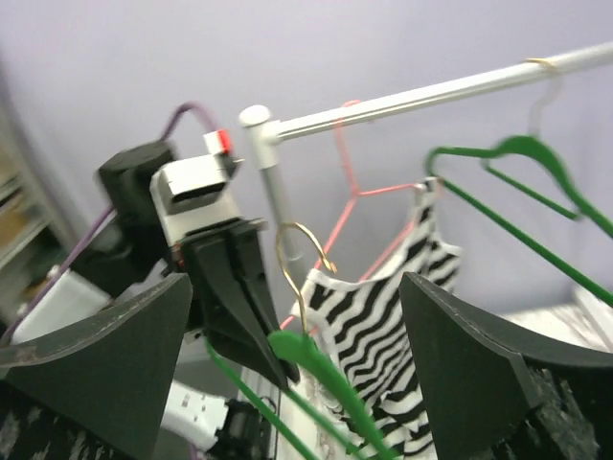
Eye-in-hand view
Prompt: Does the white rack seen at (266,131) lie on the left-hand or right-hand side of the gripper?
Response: left

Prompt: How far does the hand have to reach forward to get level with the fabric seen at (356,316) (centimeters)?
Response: about 14.7 cm

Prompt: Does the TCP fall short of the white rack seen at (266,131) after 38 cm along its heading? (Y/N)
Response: N

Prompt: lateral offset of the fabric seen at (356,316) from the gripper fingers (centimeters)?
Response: right 6.9 cm

